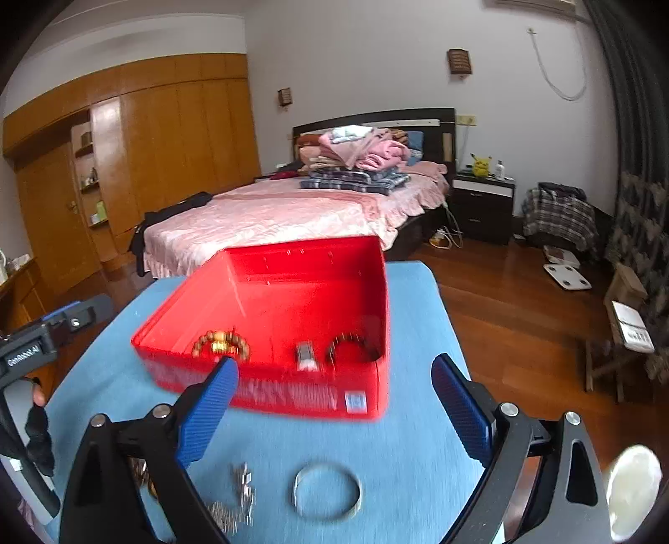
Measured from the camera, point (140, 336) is 20.2 cm away.
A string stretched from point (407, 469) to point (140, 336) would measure 26.6 cm.
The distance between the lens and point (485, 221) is 157.9 cm.
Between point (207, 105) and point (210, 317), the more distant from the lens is point (207, 105).
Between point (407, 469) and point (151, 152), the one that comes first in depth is point (407, 469).
